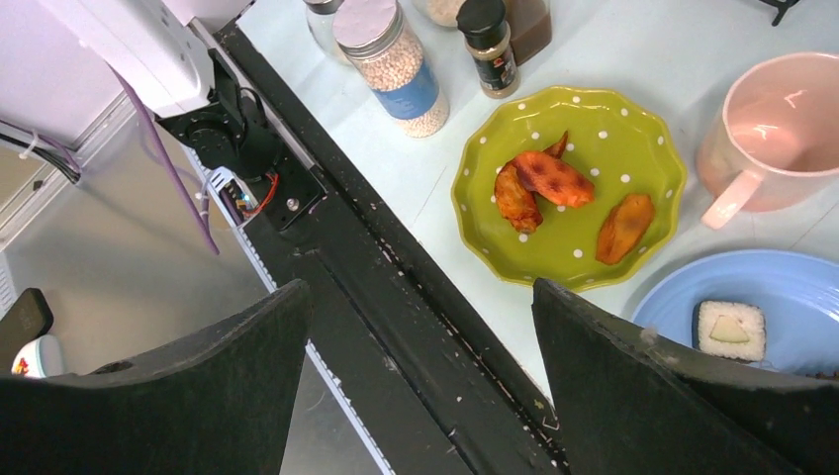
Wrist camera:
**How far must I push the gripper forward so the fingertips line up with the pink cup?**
about 0.125 m

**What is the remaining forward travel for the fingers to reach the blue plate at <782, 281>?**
about 0.091 m

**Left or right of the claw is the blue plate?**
right

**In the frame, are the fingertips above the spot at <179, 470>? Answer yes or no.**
yes

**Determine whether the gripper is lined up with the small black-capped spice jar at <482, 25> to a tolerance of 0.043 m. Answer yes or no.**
no

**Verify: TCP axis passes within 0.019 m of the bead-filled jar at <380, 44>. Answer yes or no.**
no

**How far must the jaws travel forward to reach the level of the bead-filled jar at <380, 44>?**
about 0.243 m

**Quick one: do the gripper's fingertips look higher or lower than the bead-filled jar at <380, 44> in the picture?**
lower

